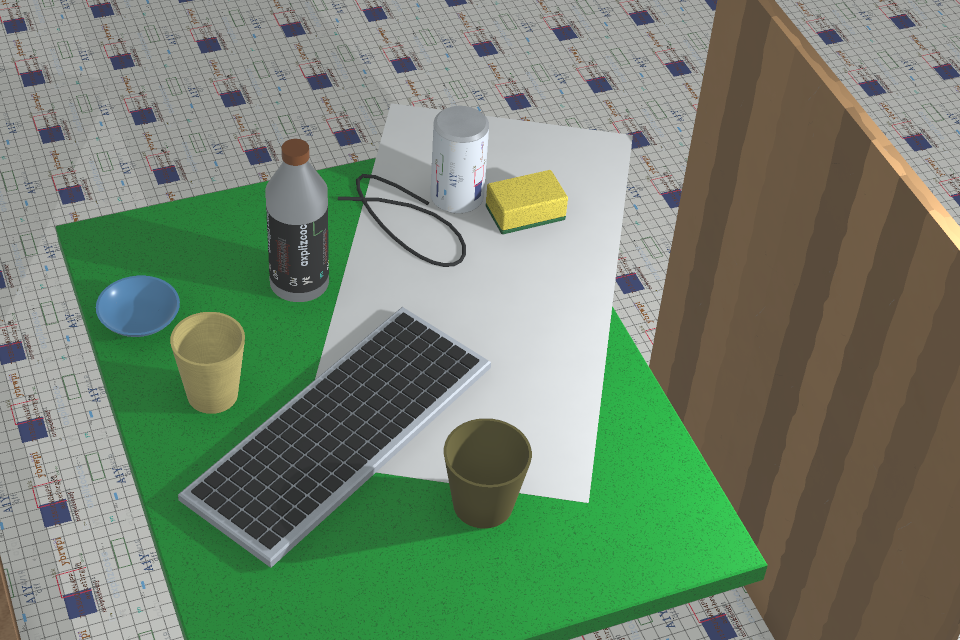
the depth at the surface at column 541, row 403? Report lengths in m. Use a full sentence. From where the picture was taken, the surface at column 541, row 403 is about 1.91 m away.
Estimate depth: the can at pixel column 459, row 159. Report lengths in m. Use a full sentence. The distance from the camera to the can at pixel column 459, row 159 is 2.05 m.
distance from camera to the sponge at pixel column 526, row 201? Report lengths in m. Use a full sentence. The sponge at pixel column 526, row 201 lies at roughly 2.08 m from the camera.
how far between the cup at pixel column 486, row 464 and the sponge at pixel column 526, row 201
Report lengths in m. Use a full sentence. The Euclidean distance from the cup at pixel column 486, row 464 to the sponge at pixel column 526, row 201 measures 0.40 m.
